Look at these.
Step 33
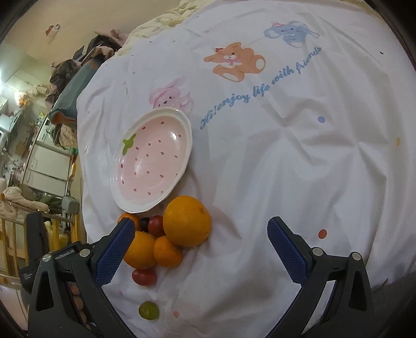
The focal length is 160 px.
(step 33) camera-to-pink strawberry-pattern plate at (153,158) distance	0.284m
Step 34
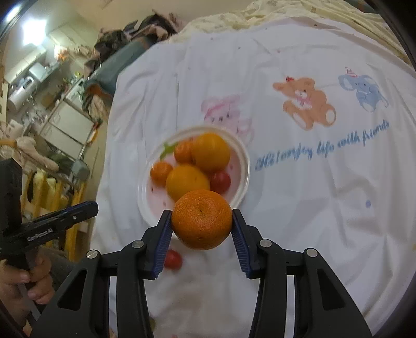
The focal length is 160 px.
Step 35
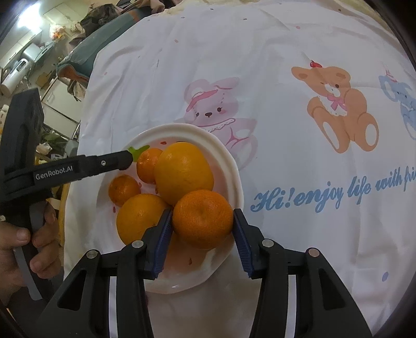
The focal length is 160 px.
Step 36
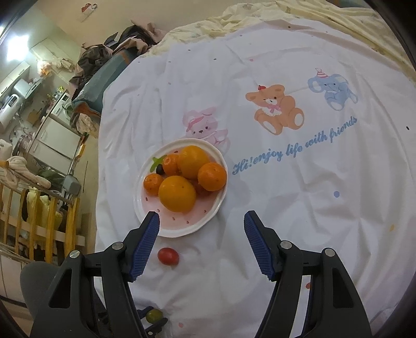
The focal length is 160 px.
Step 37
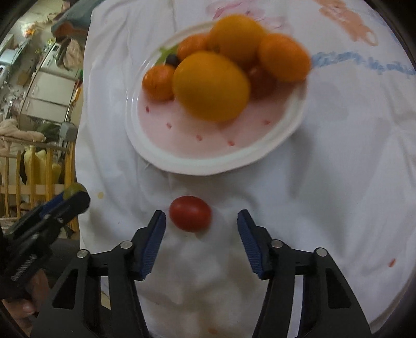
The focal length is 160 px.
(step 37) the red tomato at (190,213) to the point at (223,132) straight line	0.076m
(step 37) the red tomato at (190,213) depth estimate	0.129m
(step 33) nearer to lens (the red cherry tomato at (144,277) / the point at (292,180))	the point at (292,180)
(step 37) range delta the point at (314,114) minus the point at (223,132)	-0.040m
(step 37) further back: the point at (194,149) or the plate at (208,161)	the point at (194,149)
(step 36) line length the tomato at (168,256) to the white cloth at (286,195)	0.210m
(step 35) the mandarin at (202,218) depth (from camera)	0.102m
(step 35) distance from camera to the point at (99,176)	0.234m
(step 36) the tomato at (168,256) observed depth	0.237m
